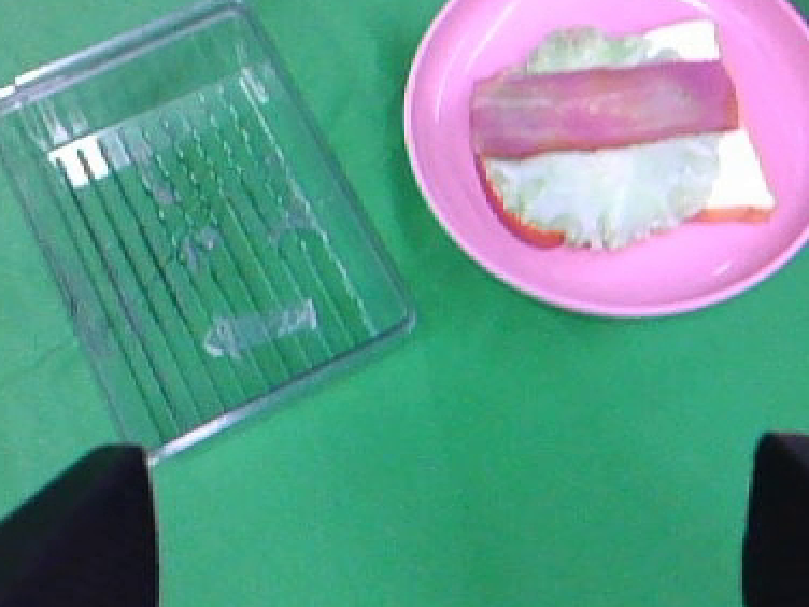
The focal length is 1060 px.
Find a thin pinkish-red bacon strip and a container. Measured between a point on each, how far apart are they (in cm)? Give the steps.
Thin pinkish-red bacon strip: pixel (526, 115), depth ≈ 51.4 cm
Container: pixel (224, 272), depth ≈ 51.5 cm
Gap in the image plane ≈ 16.5 cm
Depth gap = 51.5 - 51.4 = 0.1 cm
Straight-line distance = √(gap in the image plane² + depth gap²) = √(16.5² + 0.1²) = 16.5 cm
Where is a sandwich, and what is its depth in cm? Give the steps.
Pixel: (612, 140)
Opposite edges: (475, 161), (742, 110)
Size in the image = √((742 - 475)² + (161 - 110)²) = 272 px
Physical size ≈ 12.9 cm
Distance = focal length · physical size / size in the image = 1060 · 12.9 / 272 = 50.3 cm
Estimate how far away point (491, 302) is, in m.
0.510
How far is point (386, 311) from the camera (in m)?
0.507
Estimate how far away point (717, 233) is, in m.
0.517
